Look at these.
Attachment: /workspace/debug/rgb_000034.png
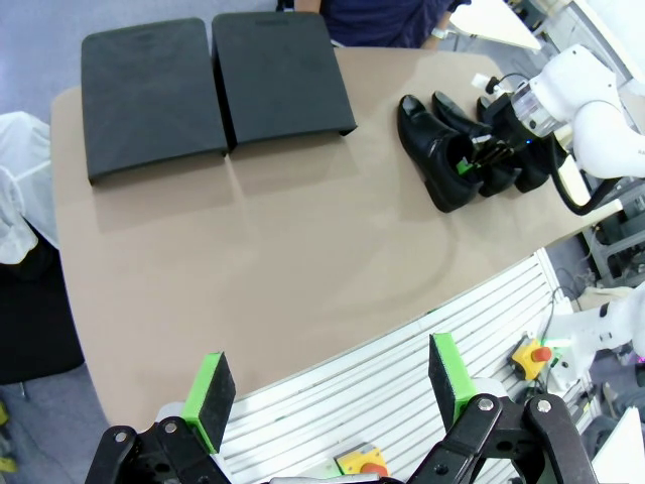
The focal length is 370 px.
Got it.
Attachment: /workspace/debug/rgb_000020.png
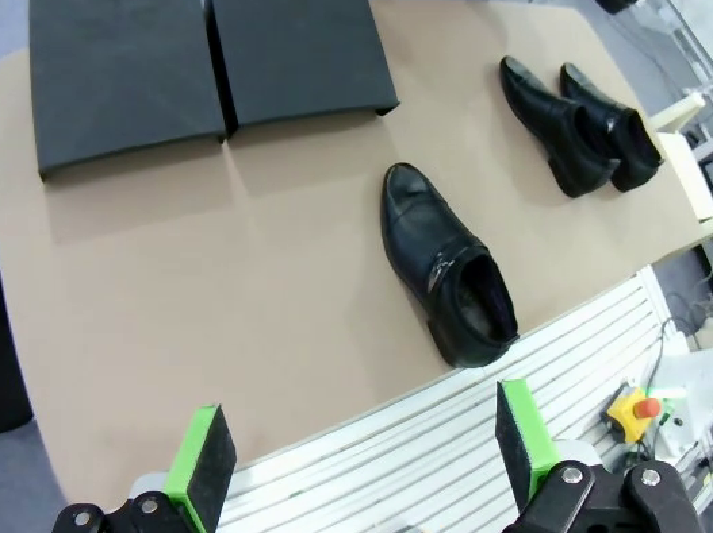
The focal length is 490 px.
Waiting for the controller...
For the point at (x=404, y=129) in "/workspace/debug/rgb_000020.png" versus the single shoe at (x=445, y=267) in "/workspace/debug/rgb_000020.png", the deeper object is the point at (x=404, y=129) in "/workspace/debug/rgb_000020.png".
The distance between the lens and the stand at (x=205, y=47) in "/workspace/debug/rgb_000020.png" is 0.509 m.
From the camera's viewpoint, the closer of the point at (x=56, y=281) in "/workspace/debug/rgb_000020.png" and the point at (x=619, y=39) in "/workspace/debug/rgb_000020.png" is the point at (x=56, y=281) in "/workspace/debug/rgb_000020.png".
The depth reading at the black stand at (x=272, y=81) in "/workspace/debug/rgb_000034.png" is 0.550 m.
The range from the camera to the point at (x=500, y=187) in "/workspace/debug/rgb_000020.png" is 0.702 m.
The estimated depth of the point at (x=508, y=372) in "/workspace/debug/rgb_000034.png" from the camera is 0.792 m.
